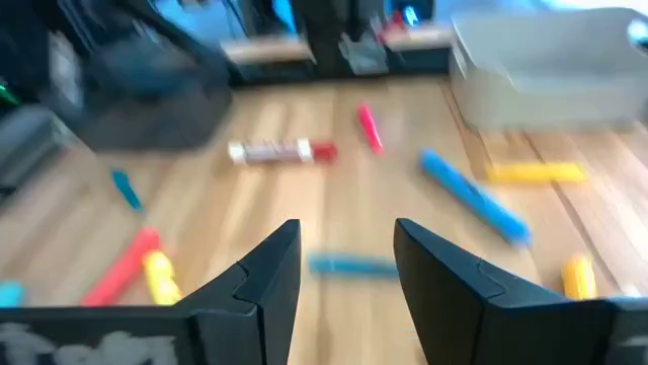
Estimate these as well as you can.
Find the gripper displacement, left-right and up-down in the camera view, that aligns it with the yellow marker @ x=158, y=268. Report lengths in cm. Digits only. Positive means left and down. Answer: 15.2, 11.5
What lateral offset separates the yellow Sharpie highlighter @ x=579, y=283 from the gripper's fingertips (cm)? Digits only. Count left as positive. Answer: -17.0
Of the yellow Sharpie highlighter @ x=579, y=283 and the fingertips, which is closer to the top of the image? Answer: the fingertips
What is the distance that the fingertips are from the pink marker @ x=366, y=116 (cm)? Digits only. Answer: 31.2
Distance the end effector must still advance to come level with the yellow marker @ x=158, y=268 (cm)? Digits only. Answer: 14.2
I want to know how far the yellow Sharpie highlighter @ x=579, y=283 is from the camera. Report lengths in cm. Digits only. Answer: 22.8
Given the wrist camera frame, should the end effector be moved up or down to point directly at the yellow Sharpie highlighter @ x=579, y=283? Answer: down
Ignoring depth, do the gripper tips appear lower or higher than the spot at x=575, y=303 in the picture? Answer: higher
